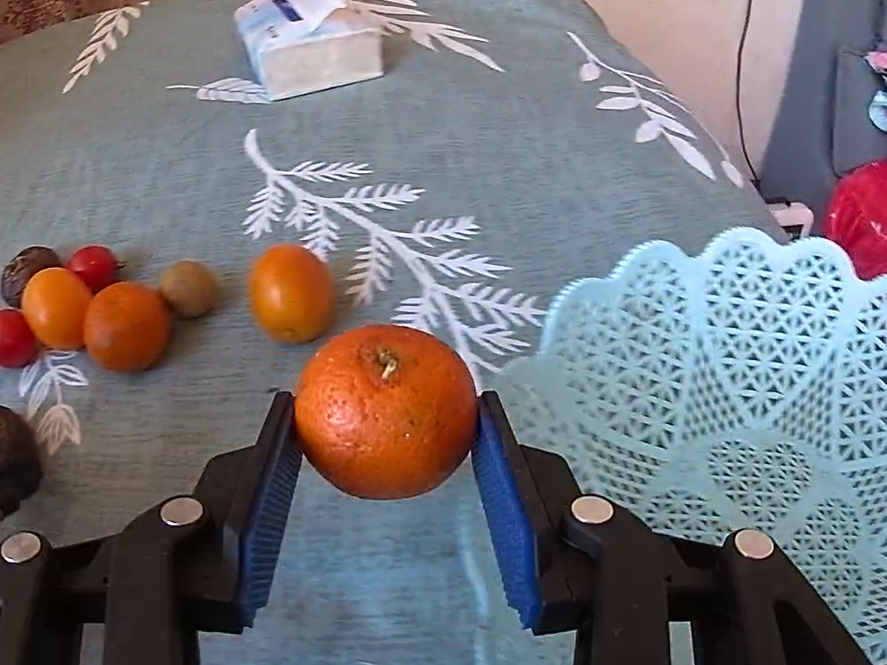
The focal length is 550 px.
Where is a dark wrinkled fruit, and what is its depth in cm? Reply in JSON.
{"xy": [32, 260], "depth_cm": 25.3}
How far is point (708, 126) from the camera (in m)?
1.297
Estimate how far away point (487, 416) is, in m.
0.109
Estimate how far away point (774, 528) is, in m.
0.143
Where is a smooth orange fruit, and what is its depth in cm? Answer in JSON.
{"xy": [385, 404], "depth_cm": 10.2}
